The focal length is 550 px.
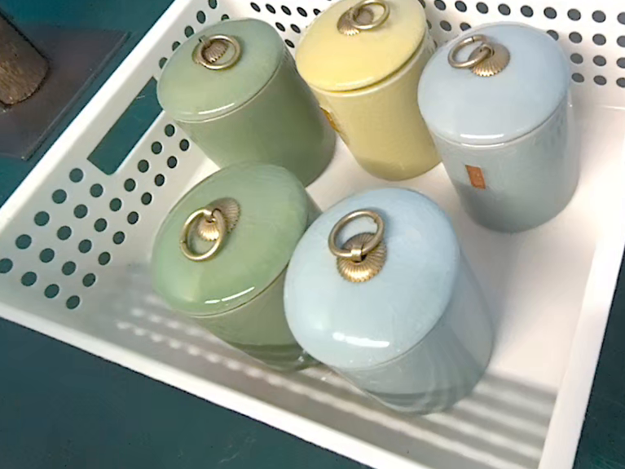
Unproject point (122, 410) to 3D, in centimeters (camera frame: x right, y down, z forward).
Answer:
(-10.5, 9.9, 38.2)

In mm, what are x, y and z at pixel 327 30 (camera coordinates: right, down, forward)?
(12, -113, 339)

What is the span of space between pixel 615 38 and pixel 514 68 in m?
0.084

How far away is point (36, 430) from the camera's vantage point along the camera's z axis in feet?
1.320

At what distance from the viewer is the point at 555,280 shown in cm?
29.4

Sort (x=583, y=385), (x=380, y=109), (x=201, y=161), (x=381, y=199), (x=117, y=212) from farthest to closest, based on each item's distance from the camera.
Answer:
(x=201, y=161)
(x=117, y=212)
(x=380, y=109)
(x=381, y=199)
(x=583, y=385)

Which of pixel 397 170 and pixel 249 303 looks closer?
pixel 249 303

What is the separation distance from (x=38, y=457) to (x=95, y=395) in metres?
0.041

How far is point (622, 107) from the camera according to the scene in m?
0.320

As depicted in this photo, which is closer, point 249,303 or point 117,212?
point 249,303

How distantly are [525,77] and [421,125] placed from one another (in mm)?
87

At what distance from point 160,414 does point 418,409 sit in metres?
0.163

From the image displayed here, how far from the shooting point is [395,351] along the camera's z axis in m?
0.224

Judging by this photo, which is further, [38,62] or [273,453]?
[38,62]

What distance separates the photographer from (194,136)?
0.369m

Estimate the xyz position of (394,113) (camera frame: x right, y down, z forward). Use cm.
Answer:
(5.0, -6.7, 32.6)

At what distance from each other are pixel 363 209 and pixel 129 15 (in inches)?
18.86

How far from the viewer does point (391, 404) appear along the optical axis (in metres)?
0.272

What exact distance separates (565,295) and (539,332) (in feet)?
0.084

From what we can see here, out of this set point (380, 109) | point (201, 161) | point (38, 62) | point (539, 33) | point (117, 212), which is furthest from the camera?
point (38, 62)

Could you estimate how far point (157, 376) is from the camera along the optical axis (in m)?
0.273

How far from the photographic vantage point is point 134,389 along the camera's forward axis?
1.267 feet

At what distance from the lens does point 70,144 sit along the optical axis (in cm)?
38.9
